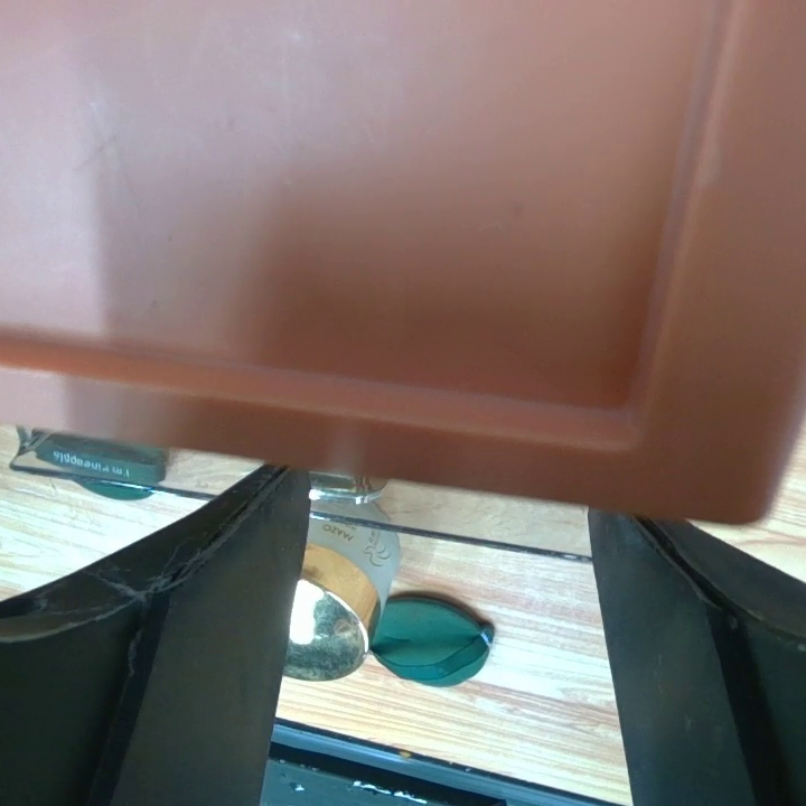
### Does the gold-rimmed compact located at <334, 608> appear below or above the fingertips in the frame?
In the frame, the gold-rimmed compact located at <334, 608> is below the fingertips.

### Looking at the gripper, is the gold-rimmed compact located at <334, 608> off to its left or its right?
The gold-rimmed compact located at <334, 608>? left.

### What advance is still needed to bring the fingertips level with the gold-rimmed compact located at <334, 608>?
The gold-rimmed compact located at <334, 608> is 19 mm ahead.

